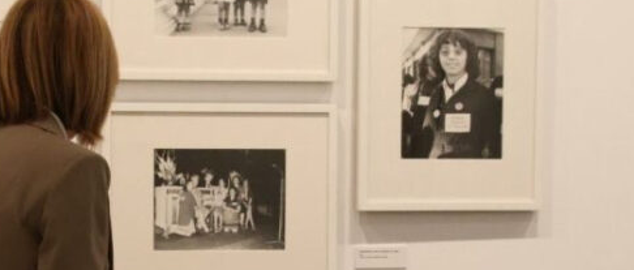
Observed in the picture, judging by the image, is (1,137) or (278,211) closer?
(1,137)

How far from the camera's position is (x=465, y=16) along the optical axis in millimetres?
3692

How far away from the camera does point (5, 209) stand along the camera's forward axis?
215 centimetres

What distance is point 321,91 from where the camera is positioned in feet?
11.9

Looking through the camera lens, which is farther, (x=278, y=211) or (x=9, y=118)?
(x=278, y=211)

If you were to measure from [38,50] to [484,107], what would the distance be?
6.22ft

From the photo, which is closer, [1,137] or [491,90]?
[1,137]

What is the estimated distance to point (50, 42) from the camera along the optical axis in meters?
2.23

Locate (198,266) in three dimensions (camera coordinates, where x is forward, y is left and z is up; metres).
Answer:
(3.57, 0.40, -0.44)

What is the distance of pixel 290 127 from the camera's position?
3.60 meters

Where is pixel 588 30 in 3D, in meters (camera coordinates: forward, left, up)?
(3.83, -0.95, 0.37)

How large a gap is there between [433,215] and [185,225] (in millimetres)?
865

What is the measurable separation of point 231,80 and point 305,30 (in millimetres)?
301

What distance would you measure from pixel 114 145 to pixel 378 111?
2.97 feet

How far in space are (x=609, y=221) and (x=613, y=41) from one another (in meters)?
0.64

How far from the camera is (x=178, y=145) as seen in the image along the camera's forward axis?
11.6 ft

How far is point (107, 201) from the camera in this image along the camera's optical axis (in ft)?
7.32

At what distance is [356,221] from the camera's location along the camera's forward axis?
370cm

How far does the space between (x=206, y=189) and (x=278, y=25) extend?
0.60 metres

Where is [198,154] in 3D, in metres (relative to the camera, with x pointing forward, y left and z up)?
(3.56, 0.40, -0.07)

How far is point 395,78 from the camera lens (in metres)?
3.66
